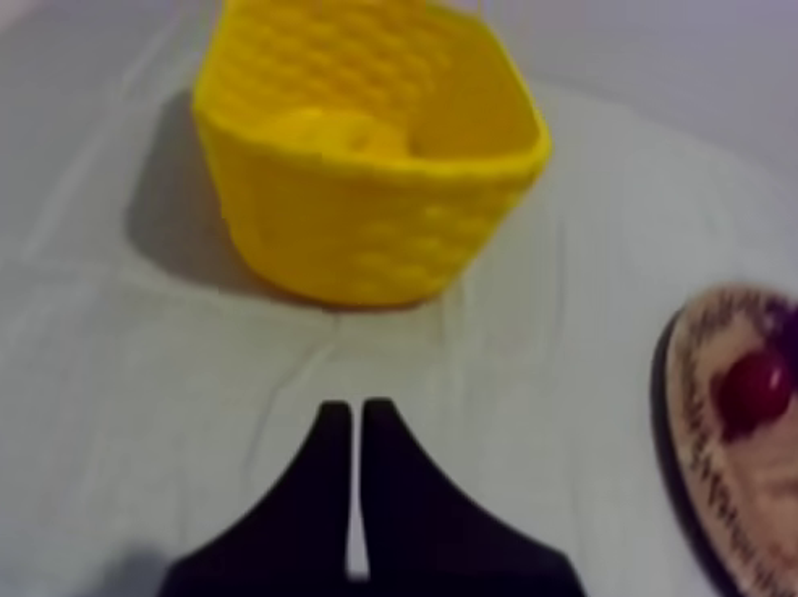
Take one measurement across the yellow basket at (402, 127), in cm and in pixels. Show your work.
Real size ≈ 18.3 cm
Edges: (206, 152), (549, 152)
Apparent size = 549 − 206 = 343 px
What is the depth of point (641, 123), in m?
0.658
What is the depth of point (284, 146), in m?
0.286
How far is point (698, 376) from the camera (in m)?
0.379
